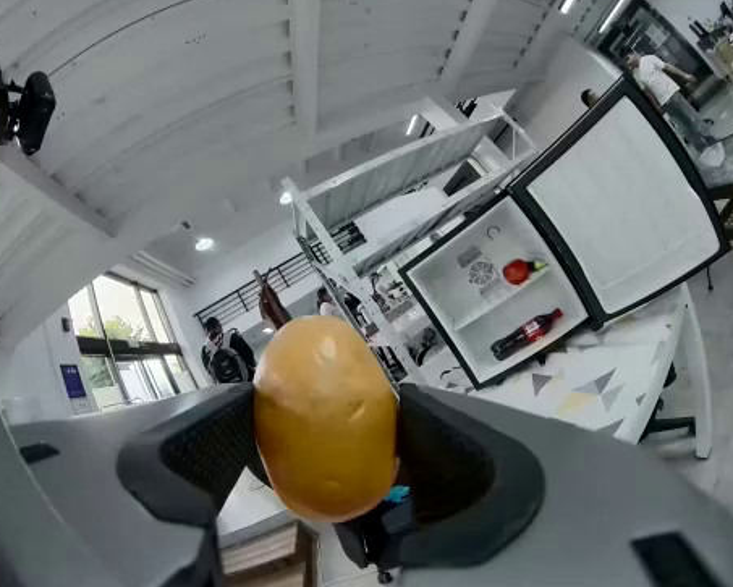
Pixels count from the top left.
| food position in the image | (322, 416) |
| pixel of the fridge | (502, 295) |
